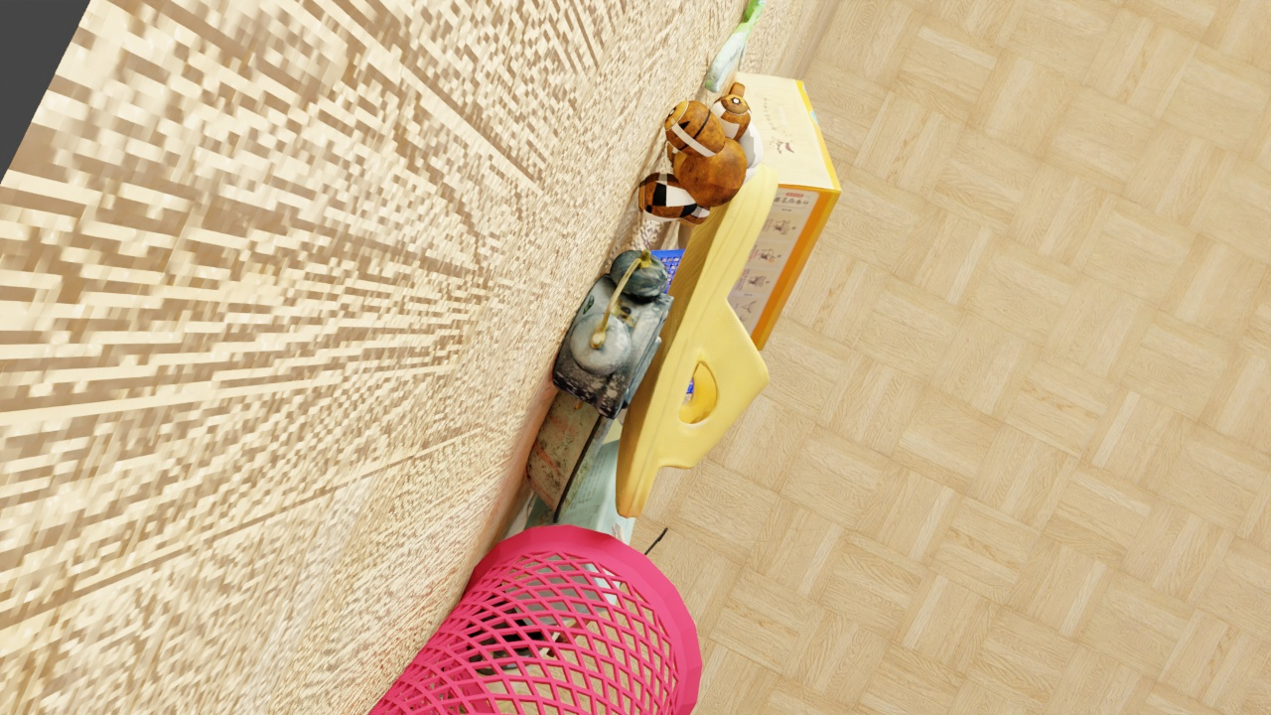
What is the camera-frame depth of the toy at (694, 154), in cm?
57.5
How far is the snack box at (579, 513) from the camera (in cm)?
75.2
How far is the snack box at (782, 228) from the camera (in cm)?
79.1
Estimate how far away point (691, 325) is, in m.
0.603
